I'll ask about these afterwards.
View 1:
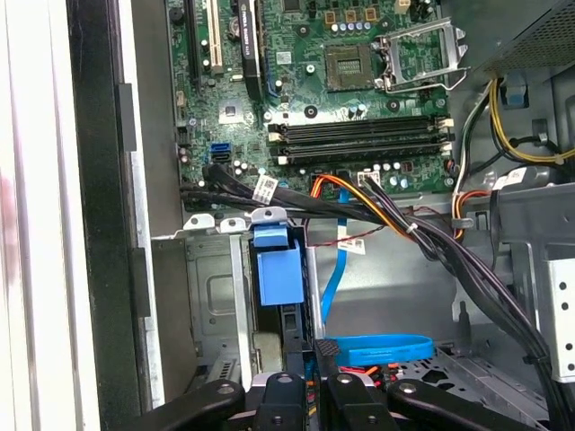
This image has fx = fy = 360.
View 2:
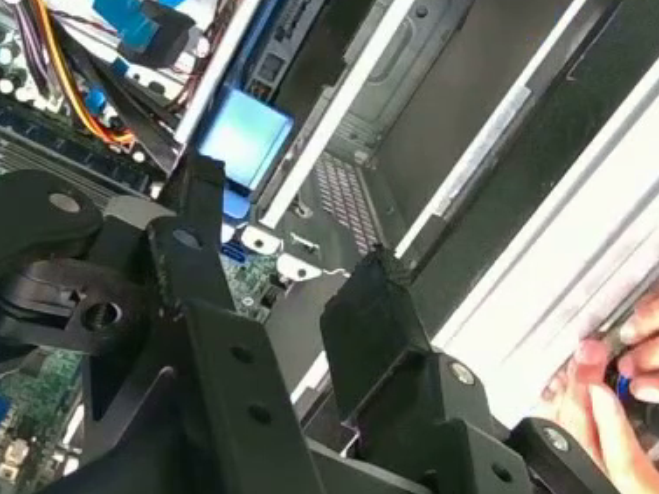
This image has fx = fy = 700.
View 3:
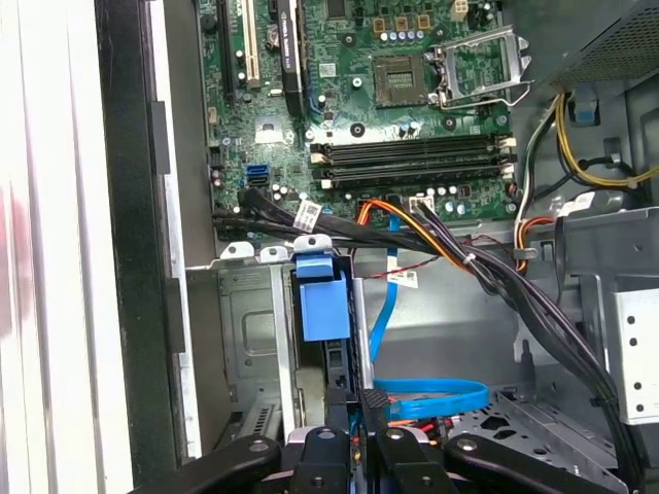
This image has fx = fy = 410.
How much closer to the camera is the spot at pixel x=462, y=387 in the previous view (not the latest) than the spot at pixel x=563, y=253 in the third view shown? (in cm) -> 14.4 cm
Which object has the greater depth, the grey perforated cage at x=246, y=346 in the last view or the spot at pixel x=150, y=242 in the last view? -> The grey perforated cage at x=246, y=346 in the last view
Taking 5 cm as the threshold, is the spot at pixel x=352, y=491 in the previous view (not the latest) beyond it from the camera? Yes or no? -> Yes
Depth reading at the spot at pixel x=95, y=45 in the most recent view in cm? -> 16.9 cm
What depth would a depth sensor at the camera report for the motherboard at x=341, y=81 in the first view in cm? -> 32.0 cm
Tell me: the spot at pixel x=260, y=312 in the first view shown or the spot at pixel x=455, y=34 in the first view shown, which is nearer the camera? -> The spot at pixel x=260, y=312 in the first view shown
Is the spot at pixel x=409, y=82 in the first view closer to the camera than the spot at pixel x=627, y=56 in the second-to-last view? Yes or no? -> No
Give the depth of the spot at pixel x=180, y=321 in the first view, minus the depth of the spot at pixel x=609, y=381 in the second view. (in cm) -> -14.9 cm
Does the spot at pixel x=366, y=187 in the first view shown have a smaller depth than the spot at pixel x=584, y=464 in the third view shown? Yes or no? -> No
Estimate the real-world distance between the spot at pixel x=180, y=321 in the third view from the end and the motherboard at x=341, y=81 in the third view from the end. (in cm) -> 24.8 cm
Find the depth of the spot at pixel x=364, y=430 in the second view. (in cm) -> 12.4 cm
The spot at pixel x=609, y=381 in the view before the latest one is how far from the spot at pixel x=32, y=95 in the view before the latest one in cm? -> 36.0 cm
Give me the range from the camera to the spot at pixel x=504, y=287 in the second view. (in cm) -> 43.7 cm
